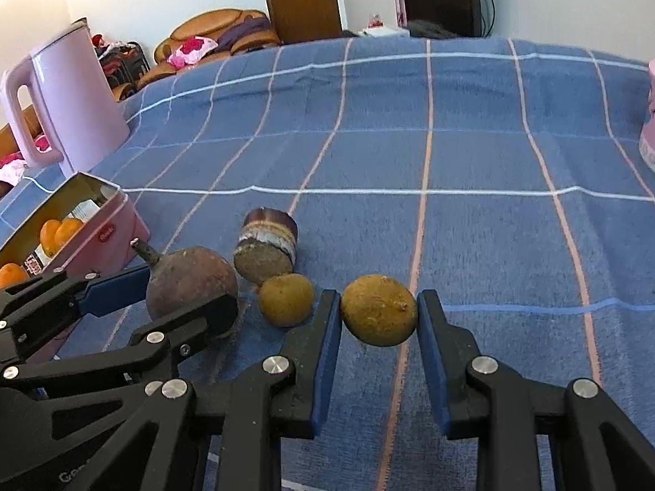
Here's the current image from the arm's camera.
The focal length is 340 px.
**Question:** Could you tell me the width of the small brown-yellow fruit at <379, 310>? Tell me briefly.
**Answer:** Best guess: 25 millimeters.

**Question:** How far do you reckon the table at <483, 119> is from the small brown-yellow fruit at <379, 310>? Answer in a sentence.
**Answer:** I'd say 241 millimeters.

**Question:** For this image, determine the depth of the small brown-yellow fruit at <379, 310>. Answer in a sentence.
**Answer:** I'd say 106 millimeters.

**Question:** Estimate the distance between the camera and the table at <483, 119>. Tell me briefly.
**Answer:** Estimated at 293 millimeters.

